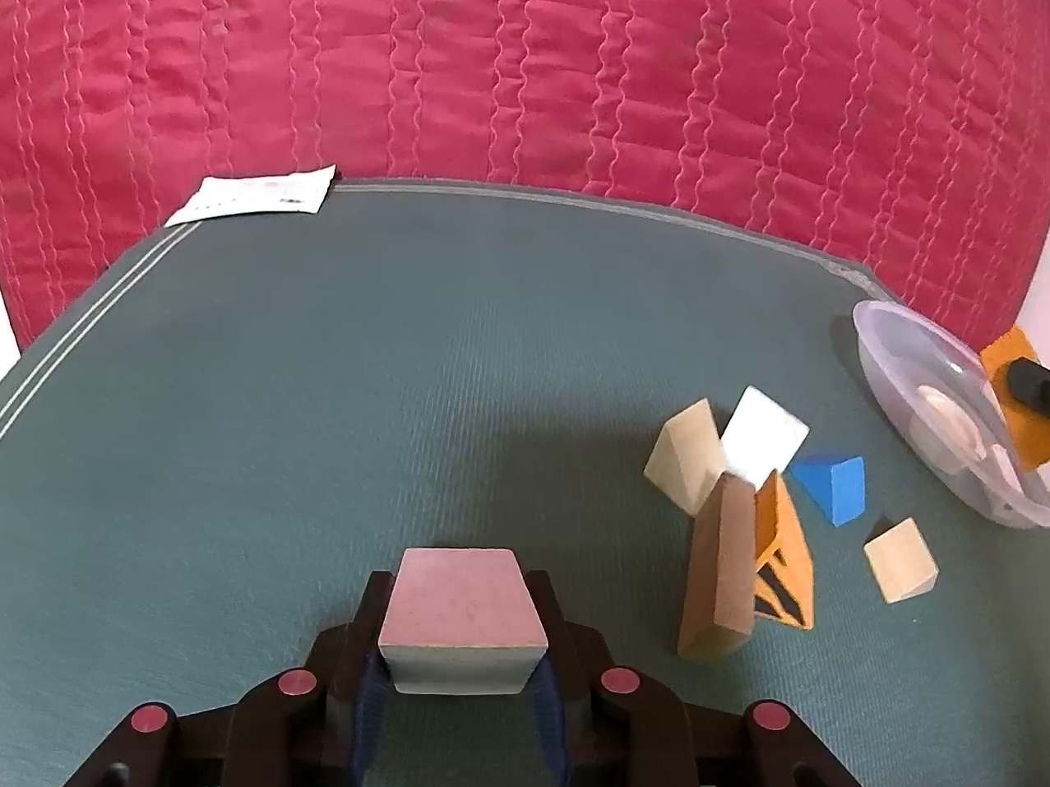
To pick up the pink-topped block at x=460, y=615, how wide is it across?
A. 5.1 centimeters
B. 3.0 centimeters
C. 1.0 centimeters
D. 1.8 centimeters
B.
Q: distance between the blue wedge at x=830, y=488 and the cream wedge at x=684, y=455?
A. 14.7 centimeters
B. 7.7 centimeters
B.
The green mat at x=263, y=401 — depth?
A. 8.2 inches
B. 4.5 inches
A.
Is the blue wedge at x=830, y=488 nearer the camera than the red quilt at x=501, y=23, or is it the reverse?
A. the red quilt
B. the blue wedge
B.
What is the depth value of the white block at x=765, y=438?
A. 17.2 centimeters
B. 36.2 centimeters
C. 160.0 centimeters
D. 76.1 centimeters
A.
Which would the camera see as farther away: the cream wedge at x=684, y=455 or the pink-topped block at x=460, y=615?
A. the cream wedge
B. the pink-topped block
A.
